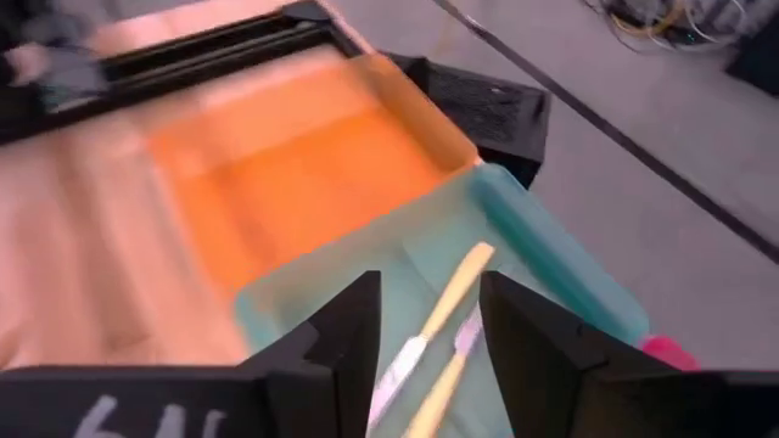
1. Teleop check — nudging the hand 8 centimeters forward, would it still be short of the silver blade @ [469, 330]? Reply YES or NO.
YES
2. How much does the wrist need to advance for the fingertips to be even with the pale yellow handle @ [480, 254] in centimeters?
24.0 centimeters
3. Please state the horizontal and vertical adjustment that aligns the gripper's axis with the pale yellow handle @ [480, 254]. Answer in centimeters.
right 6.9 centimeters / down 10.5 centimeters
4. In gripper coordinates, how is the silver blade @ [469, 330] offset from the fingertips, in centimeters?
right 5.3 centimeters / down 15.1 centimeters / forward 18.8 centimeters
